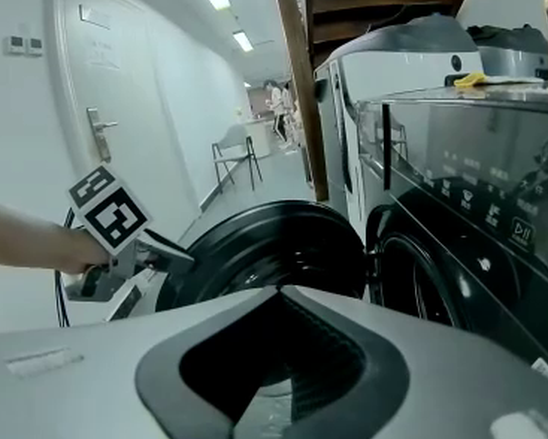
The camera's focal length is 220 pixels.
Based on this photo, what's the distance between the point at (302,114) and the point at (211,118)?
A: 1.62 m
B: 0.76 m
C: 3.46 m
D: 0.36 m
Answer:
A
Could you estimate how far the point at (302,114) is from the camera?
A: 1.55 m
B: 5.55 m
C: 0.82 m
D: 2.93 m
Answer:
A
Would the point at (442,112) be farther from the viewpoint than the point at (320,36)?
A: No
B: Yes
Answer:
A
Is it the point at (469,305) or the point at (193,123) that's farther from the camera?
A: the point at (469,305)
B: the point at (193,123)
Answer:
B
